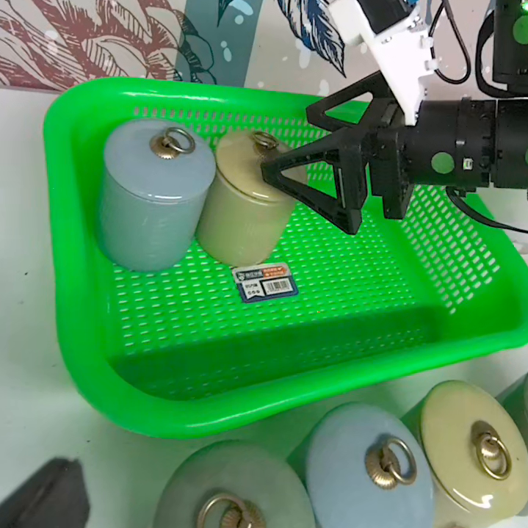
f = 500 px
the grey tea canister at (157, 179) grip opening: 7.1 centimetres.
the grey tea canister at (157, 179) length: 11.1 centimetres.
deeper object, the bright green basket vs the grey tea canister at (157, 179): The bright green basket.
